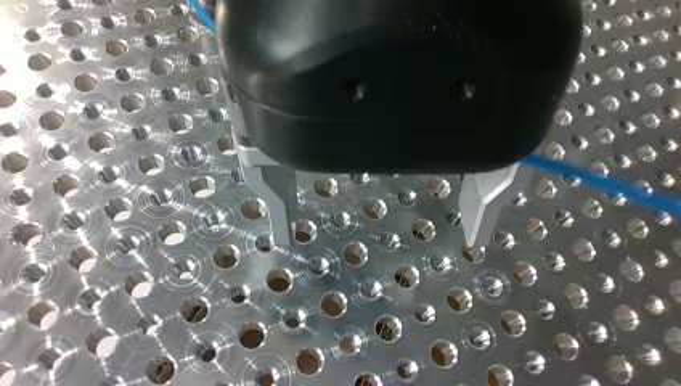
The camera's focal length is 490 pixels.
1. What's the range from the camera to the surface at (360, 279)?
17.1 centimeters
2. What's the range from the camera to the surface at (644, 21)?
25.5 centimeters
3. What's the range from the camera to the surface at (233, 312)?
15.9 centimeters
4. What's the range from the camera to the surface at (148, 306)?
15.6 centimeters
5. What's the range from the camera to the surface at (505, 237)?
18.8 centimeters
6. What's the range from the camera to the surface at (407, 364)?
16.2 centimeters
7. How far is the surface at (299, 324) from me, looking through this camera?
16.2 centimeters
